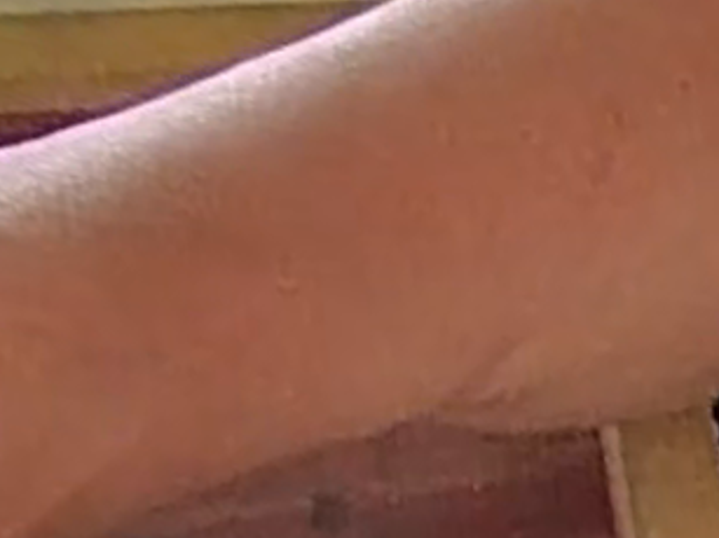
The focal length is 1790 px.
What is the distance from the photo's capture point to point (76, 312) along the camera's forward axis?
204 millimetres

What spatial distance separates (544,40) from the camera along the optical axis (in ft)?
0.849

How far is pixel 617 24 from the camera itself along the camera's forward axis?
267mm

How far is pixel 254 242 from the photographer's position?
0.713 ft

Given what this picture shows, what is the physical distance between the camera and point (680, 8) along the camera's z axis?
10.94 inches

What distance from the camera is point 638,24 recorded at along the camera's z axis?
0.270 m

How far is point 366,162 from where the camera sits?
23.3cm

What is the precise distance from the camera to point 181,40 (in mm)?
398

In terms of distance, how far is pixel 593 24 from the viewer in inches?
10.45
